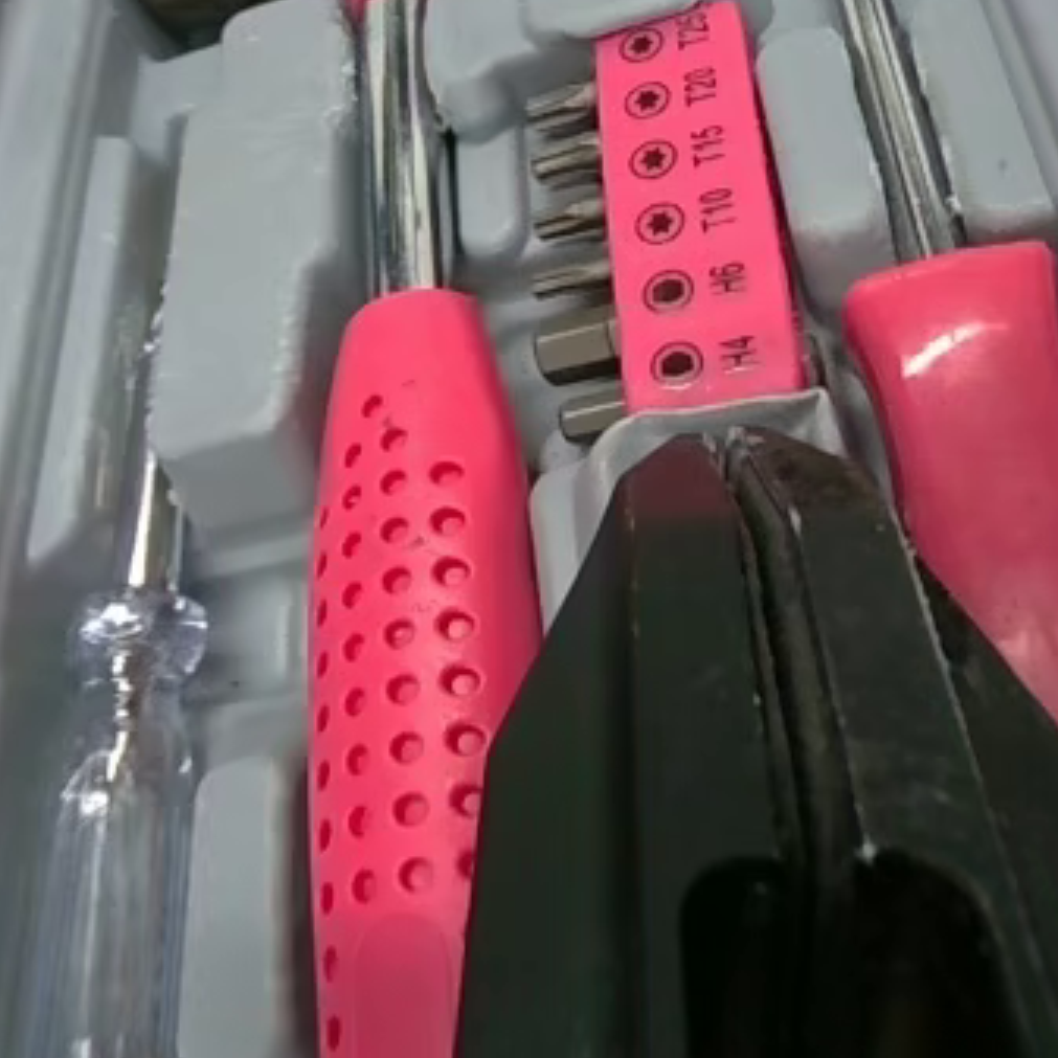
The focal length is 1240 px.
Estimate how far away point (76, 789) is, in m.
0.107
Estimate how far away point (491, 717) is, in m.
0.098
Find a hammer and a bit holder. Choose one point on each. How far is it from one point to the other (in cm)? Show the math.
Hammer: at (397, 544), depth ≈ 10.5 cm
Bit holder: at (679, 199), depth ≈ 11.7 cm
Gap across the image ≈ 3.9 cm
Depth gap = 11.7 - 10.5 = 1.2 cm
Distance = √(gap across the image² + depth gap²) = √(3.9² + 1.2²) = 4.1 cm
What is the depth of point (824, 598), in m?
0.068
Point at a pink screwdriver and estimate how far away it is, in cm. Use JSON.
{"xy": [1056, 544], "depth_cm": 9.4}
